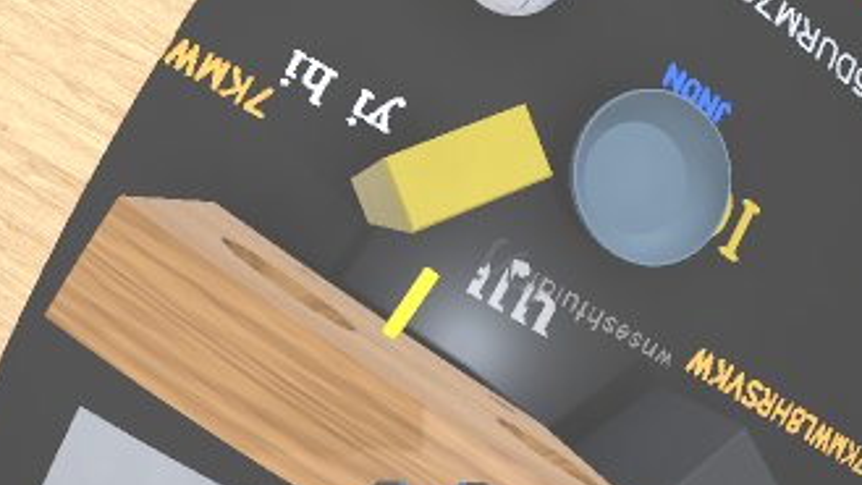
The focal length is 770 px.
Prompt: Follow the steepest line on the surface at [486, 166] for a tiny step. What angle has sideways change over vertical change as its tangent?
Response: 90°

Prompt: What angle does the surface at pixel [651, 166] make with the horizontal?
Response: 0°

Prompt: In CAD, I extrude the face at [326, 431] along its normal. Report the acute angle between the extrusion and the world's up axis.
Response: 0°

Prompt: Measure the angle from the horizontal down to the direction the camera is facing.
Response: 80°

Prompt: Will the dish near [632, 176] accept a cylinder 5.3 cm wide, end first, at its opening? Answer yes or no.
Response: Yes

